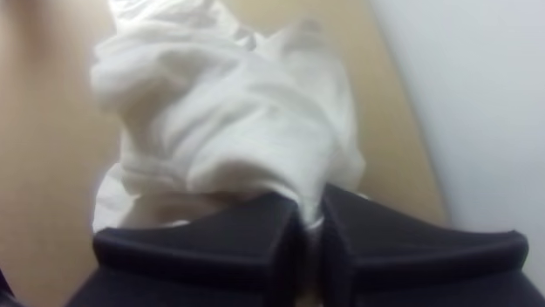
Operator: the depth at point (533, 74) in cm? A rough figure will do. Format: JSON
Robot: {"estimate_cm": 41}
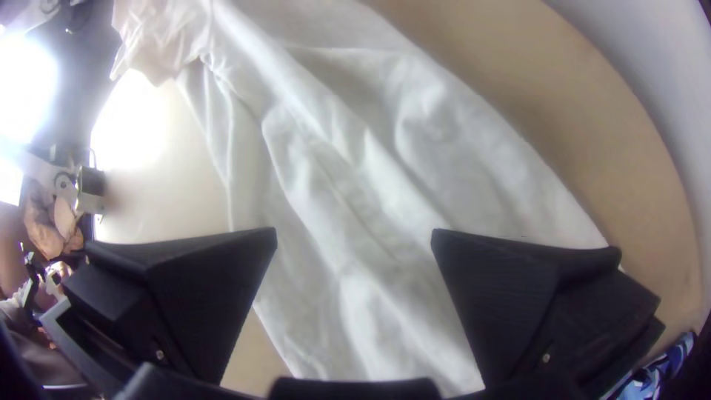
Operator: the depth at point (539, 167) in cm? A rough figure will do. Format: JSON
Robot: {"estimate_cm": 14}
